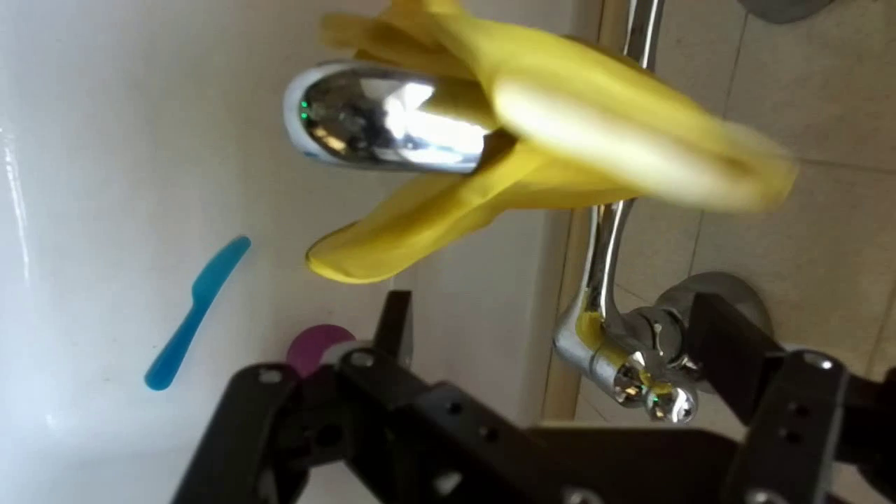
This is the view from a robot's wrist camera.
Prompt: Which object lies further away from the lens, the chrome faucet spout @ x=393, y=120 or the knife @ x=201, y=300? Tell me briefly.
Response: Farther: the knife

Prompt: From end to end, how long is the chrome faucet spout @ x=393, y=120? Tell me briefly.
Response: It's about 5.6 centimeters long.

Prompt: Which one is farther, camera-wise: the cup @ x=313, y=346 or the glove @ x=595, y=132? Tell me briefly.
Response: The cup is farther.

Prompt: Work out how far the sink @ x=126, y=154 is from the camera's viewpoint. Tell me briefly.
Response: About 44.0 centimeters from the camera.

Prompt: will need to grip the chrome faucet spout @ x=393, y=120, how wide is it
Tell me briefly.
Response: Best guess: 2.7 centimeters.

